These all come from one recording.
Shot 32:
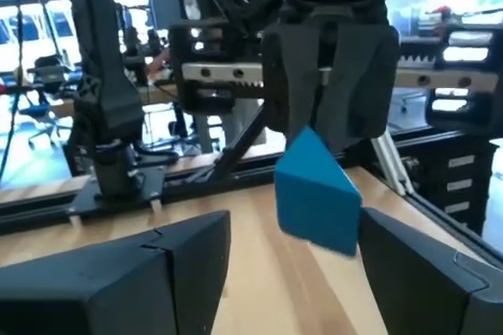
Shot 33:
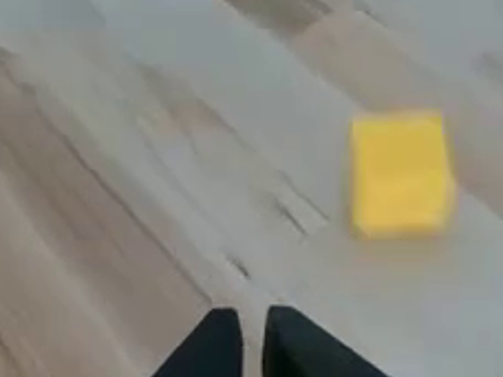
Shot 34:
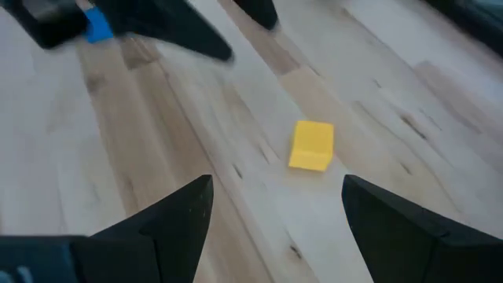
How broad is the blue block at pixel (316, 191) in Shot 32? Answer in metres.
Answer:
I'd say 0.027 m.
